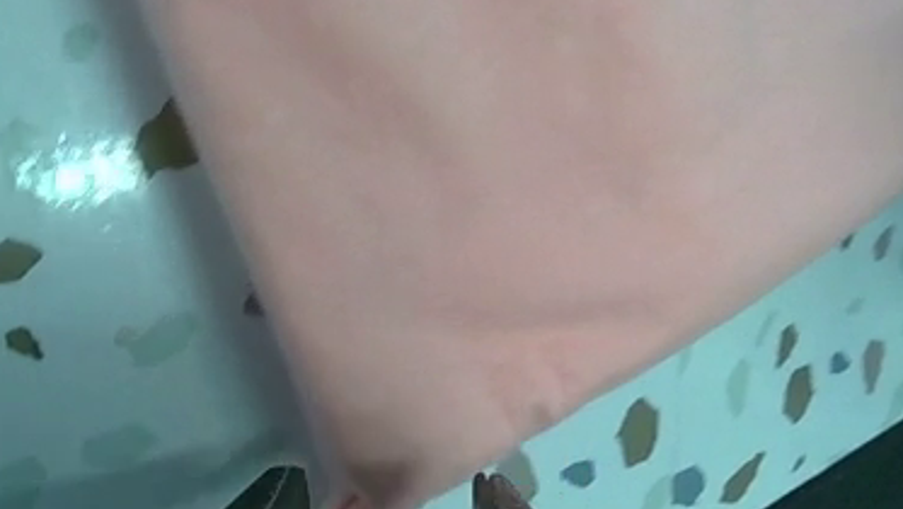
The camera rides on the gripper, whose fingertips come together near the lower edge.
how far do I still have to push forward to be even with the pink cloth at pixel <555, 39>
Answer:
About 5.6 cm
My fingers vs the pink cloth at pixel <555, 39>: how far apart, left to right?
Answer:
Right 2.7 cm
